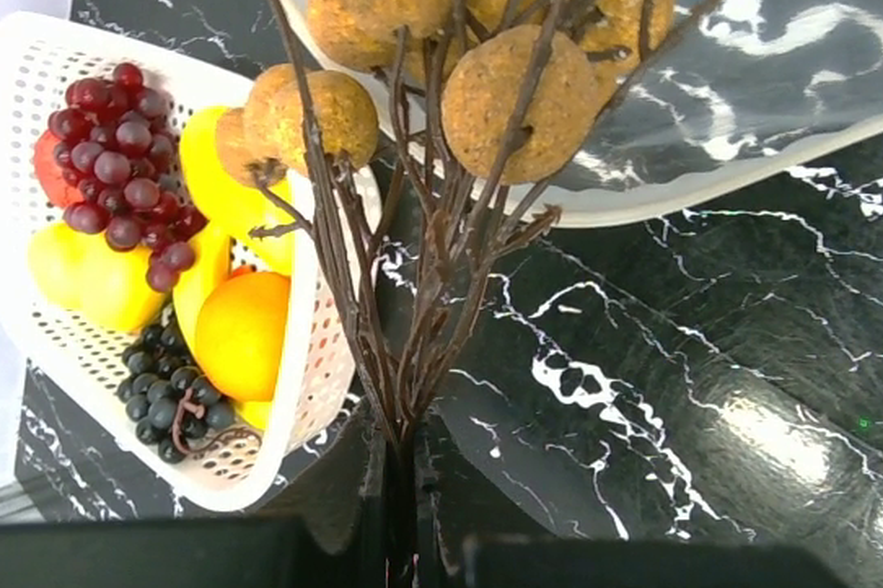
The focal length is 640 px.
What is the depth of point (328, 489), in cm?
8.9
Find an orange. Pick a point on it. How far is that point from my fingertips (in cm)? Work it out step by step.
Where the fingertips would meet: pixel (406, 412), depth ≈ 14.9 cm
Orange: pixel (240, 328), depth ≈ 34.8 cm
Ahead = object depth - fingertip depth = 34.8 - 14.9 = 19.9 cm
Right of the fingertips ≈ -9.4 cm
Down from the fingertips ≈ -2.0 cm
Distance = sqrt(ahead^2 + right^2 + down^2) = sqrt(19.9^2 + (-9.4)^2 + (-2.0)^2) = 22.1 cm
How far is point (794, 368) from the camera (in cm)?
25.4
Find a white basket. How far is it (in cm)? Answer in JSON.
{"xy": [38, 54], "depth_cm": 44.4}
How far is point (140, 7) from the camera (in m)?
0.47
